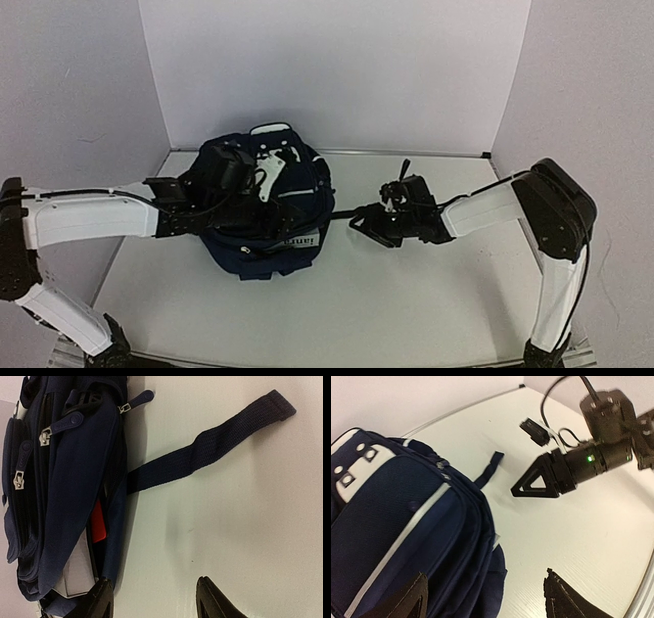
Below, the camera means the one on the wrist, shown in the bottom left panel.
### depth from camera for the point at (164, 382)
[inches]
It's roughly 6.6 in from the lens.

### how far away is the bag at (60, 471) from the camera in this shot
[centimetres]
It's roughly 12.3 cm from the lens.

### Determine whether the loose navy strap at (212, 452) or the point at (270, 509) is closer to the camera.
The point at (270, 509) is closer to the camera.

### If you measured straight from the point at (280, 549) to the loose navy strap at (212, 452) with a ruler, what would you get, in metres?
0.082 m or so.

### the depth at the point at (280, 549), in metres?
The point at (280, 549) sits about 0.088 m away.

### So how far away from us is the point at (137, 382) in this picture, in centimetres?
Depth: 20.3 cm.

